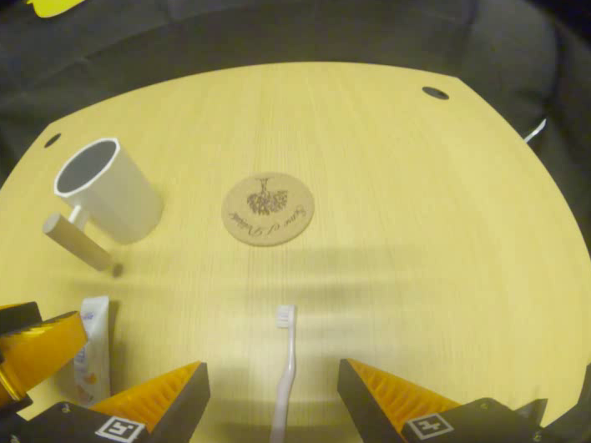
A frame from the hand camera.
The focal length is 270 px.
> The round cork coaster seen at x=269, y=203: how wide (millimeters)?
~85 millimeters
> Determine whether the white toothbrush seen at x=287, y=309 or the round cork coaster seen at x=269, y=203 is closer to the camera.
the white toothbrush
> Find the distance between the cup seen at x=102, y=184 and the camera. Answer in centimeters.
~16.5 centimeters
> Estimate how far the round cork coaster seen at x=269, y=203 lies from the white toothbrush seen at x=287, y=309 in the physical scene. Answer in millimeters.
~112 millimeters
